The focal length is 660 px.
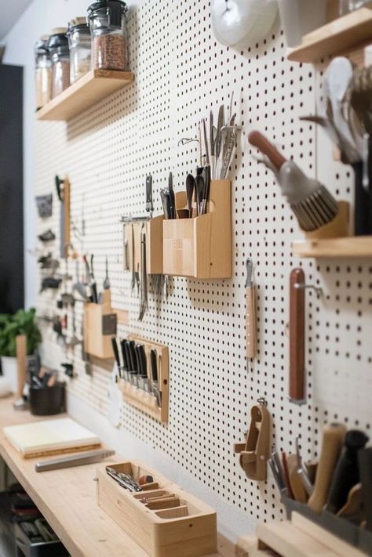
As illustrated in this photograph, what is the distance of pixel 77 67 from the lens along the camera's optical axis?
7.63 ft

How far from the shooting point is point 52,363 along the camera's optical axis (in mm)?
3195

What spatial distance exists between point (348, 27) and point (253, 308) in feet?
2.07

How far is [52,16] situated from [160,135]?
153 cm

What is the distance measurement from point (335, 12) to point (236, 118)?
1.26ft

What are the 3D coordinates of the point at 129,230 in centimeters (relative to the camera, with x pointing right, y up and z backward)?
(-18, 15, -210)

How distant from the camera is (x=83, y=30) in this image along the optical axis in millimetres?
2283

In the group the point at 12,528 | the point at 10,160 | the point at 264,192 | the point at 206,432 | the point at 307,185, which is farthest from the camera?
the point at 10,160

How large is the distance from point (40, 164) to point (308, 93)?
91.4 inches

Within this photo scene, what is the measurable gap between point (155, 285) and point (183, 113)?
0.52 meters

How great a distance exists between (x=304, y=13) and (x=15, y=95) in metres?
2.92

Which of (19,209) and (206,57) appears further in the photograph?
(19,209)

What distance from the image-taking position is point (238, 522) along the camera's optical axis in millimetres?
1581

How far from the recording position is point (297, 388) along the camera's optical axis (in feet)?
4.24

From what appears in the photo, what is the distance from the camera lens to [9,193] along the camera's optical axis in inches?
151

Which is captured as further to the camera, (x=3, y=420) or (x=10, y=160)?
(x=10, y=160)

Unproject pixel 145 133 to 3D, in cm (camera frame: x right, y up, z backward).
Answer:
(-13, 45, -208)

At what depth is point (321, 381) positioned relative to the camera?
4.20ft

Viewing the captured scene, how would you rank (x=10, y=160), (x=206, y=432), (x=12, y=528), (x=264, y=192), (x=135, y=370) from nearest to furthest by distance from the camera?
1. (x=264, y=192)
2. (x=206, y=432)
3. (x=135, y=370)
4. (x=12, y=528)
5. (x=10, y=160)

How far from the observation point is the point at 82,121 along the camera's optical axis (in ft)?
8.80

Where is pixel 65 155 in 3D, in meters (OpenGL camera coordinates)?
(-0.54, 0.55, -2.95)

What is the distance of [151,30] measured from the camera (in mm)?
2016

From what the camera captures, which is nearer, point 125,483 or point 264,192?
point 264,192
